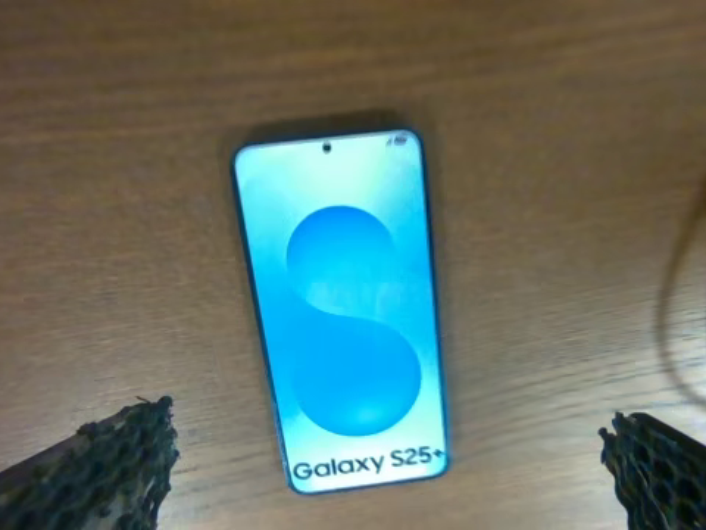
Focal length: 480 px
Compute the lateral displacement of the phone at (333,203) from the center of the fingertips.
Left 0.027 m.

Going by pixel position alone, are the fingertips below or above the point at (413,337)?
Below.

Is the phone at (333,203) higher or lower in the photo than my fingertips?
Higher.

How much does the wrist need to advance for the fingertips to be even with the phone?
0.113 m.

